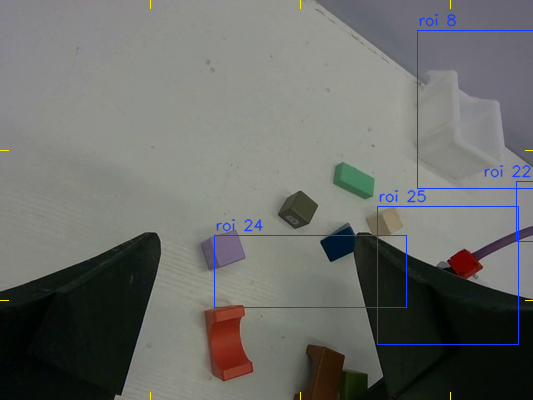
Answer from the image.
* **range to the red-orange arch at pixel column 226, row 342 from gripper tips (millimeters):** 189
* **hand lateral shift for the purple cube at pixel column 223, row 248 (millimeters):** left: 37
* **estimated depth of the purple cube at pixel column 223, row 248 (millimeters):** 307
